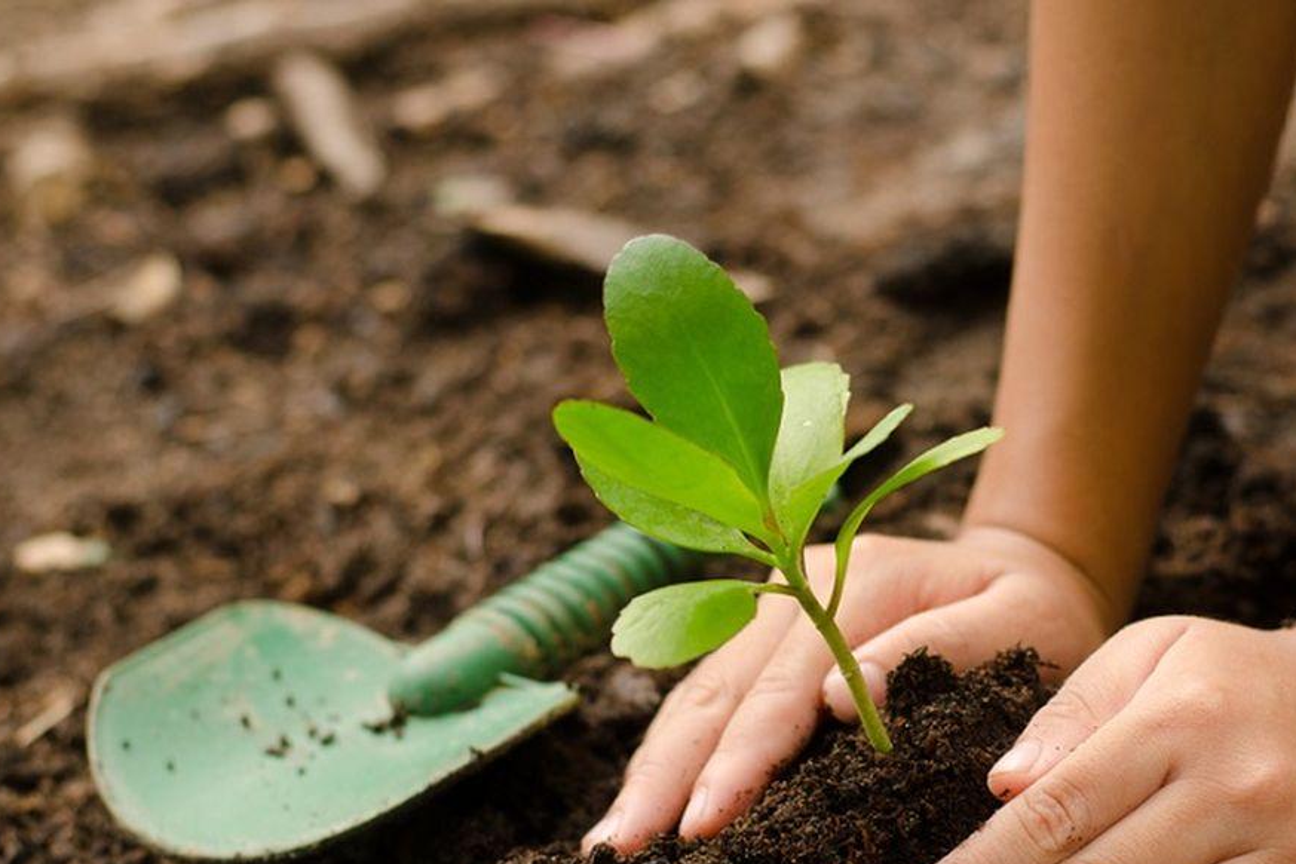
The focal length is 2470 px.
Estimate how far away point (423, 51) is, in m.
1.219
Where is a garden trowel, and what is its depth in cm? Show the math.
Pixel: (345, 705)
Edges: (100, 786), (692, 567)
Span in the image = √((692 − 100)² + (786 − 567)²) = 631 px
Actual span ≈ 18.4 cm
Depth = focal length × actual span / span in the image = 2470 × 18.4 / 631 = 72.0 cm
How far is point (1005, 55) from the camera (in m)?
1.174
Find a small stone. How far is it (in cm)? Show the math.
Pixel: (49, 171)
Edges: (39, 224), (60, 118)
Span in the image = √((60 − 39)² + (224 − 118)²) = 108 px
Actual span ≈ 4.9 cm
Depth = focal length × actual span / span in the image = 2470 × 4.9 / 108 = 112.1 cm
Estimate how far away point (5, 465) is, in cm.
94.8
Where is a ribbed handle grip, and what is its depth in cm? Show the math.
Pixel: (538, 619)
Edges: (395, 702), (673, 545)
Span in the image = √((673 − 395)² + (702 − 545)²) = 319 px
Actual span ≈ 9.3 cm
Depth = focal length × actual span / span in the image = 2470 × 9.3 / 319 = 72.0 cm
